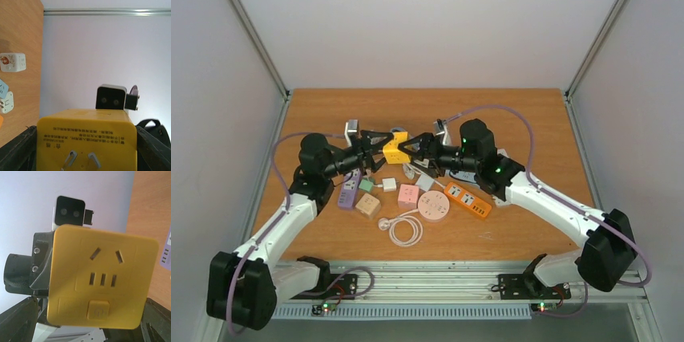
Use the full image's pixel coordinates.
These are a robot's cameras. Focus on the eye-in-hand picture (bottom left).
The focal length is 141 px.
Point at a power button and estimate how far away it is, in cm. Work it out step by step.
Pixel: (98, 310)
Opposite edges: (88, 310), (109, 310)
Size in pixels = 109 − 88 = 21 px
True size ≈ 1.2 cm
Distance = focal length × true size / size in pixels = 141 × 1.2 / 21 = 8.1 cm
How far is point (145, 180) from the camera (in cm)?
51.1
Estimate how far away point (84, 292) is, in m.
0.080
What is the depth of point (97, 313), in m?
0.082
